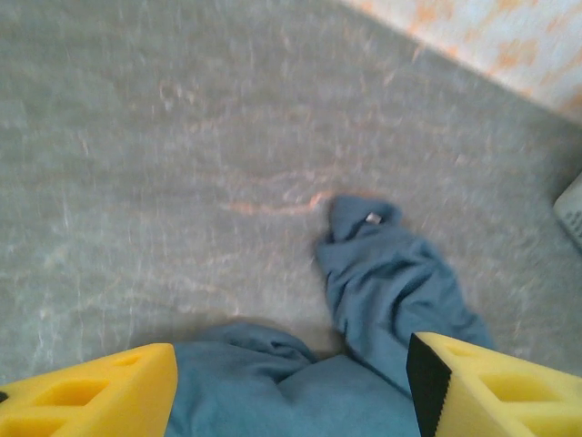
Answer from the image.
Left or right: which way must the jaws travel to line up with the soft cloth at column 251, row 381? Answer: left
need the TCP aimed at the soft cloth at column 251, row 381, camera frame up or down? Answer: down
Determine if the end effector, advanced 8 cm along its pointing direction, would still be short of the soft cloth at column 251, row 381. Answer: yes
